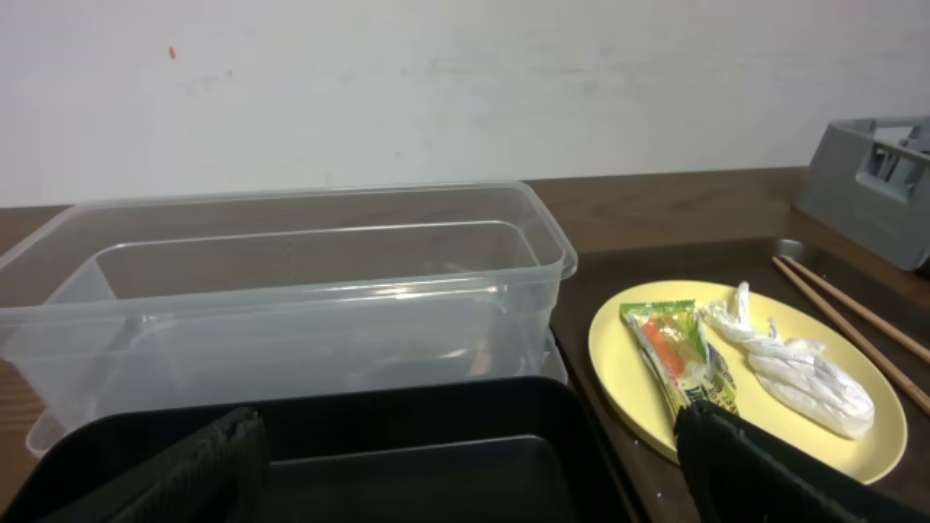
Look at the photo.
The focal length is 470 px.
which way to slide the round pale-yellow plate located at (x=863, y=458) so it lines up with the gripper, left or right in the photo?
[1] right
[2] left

[2] left

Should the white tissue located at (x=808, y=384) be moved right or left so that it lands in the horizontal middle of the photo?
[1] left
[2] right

[1] left

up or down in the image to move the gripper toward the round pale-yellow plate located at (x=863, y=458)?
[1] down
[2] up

[1] down

